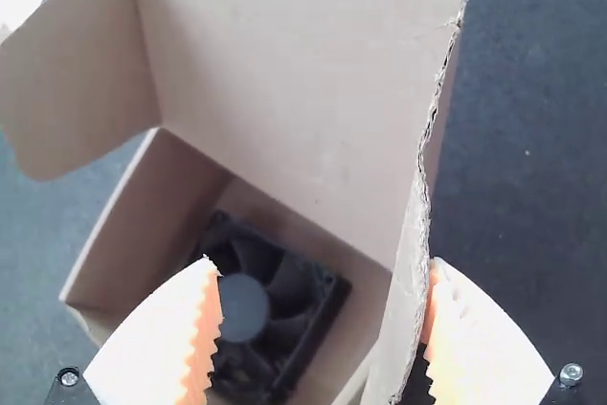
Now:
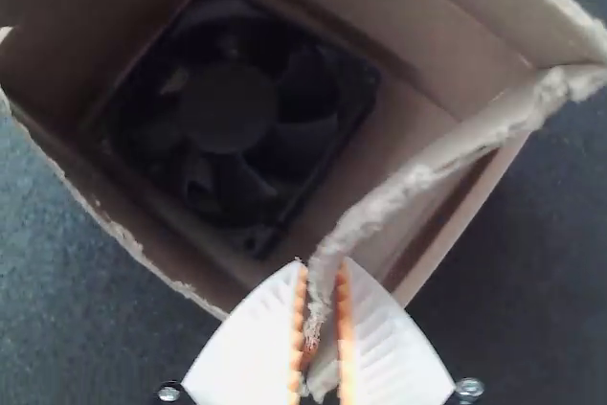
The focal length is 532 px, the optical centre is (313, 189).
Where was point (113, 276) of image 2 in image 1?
out of view
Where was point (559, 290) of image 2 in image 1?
out of view
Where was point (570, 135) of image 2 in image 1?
[522, 279]
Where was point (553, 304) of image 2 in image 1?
out of view
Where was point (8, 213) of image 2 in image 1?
hidden
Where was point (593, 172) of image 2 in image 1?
[545, 307]
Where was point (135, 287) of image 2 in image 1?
out of view
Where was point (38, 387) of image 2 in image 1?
out of view
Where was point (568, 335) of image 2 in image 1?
out of view
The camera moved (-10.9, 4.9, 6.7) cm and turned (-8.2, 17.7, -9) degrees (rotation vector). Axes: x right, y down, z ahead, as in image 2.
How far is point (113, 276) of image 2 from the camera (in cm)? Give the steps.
In image 1: out of view, so can't triangulate
Depth by eye ≈ 23.1 cm
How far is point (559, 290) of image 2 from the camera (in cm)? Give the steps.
In image 1: out of view, so can't triangulate
Depth by eye ≈ 22.6 cm
